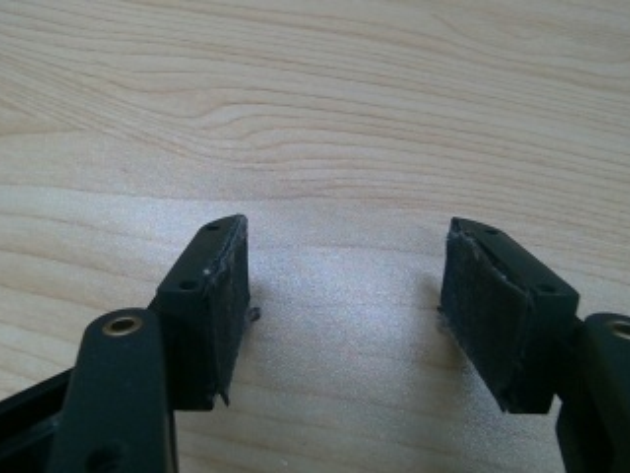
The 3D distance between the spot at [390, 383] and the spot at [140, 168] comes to 94 millimeters.
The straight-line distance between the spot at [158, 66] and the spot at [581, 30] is 161 millimeters.
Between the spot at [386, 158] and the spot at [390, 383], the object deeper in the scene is the spot at [386, 158].
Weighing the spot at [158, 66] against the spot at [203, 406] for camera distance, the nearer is the spot at [203, 406].
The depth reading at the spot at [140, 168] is 129 millimeters.
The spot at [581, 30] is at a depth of 166 millimeters.
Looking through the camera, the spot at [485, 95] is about 147 millimeters away.
